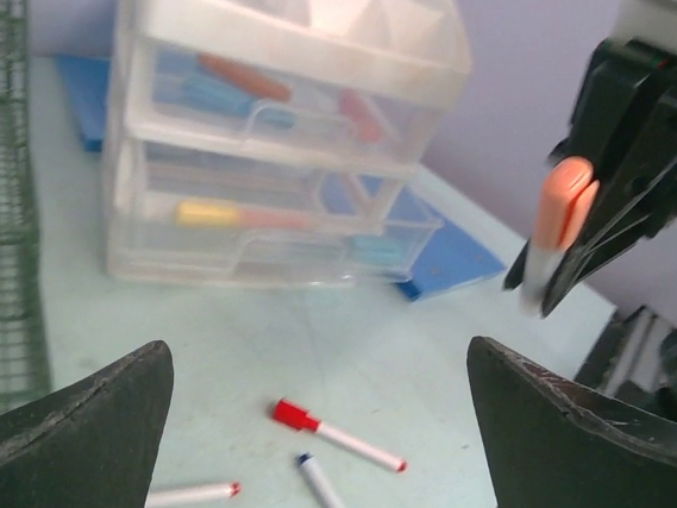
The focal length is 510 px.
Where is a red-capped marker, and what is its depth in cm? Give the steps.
Pixel: (290, 415)
Opposite edges: (275, 407), (406, 468)
Apparent span = sqrt((406 - 275)^2 + (468 - 407)^2) = 145 px
Physical span ≈ 10.6 cm
Depth = focal length * physical span / apparent span = 510 * 10.6 / 145 = 37.3 cm
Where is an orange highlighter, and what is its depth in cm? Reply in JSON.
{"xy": [571, 184], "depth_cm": 21.1}
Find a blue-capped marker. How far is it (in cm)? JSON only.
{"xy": [323, 490], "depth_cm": 33.8}
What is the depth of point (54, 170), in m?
0.481
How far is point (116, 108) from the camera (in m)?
0.367
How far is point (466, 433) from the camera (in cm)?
43.1
